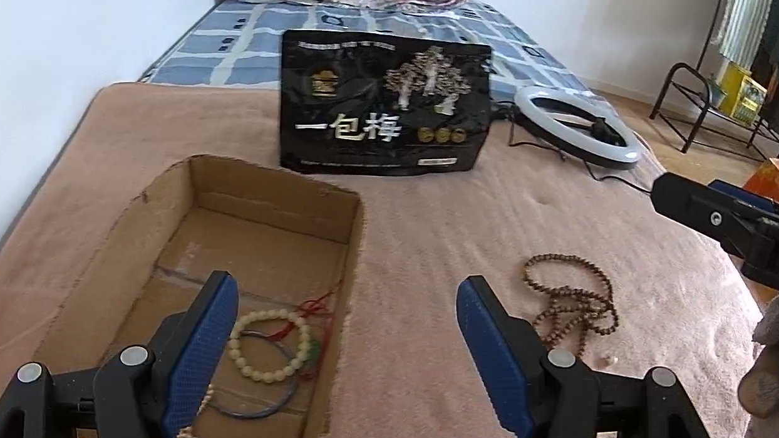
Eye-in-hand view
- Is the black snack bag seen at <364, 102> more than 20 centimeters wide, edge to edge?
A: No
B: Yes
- A
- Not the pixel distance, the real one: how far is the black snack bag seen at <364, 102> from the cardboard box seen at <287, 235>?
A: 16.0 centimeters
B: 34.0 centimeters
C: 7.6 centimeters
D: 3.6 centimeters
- A
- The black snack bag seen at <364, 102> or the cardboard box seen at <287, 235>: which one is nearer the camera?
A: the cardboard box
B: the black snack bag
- A
